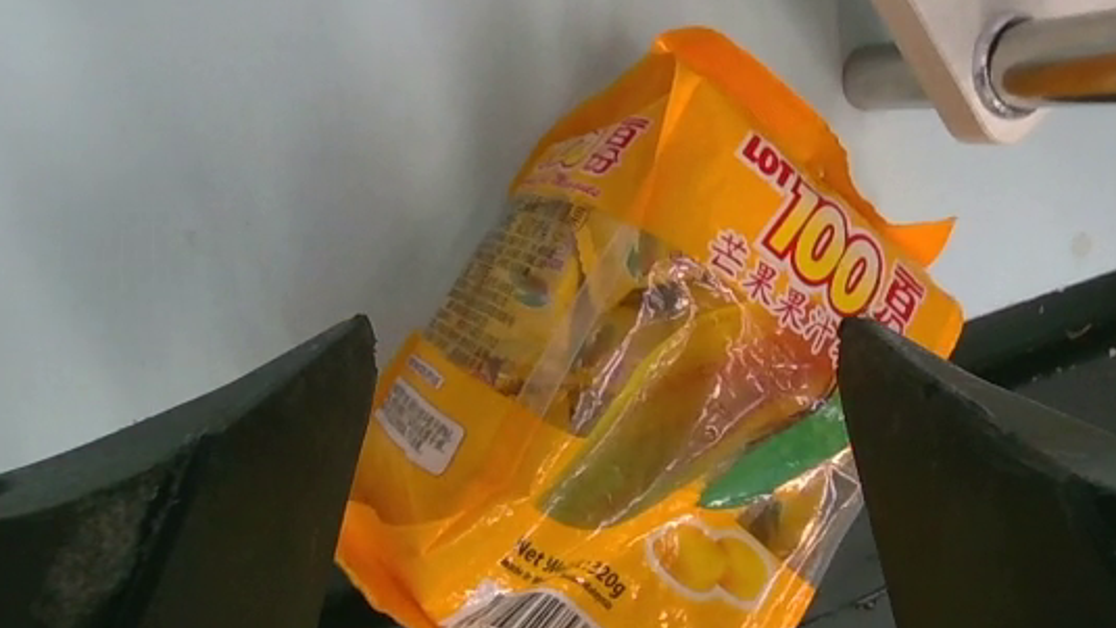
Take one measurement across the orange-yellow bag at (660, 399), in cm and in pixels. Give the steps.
True size ≈ 13.1 cm
Opposite edges: (467, 268), (845, 524)
Apparent size = √((845 − 467)² + (524 − 268)²) = 457 px
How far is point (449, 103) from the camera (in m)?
0.245
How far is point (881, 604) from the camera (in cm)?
32.6
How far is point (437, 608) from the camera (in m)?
0.198
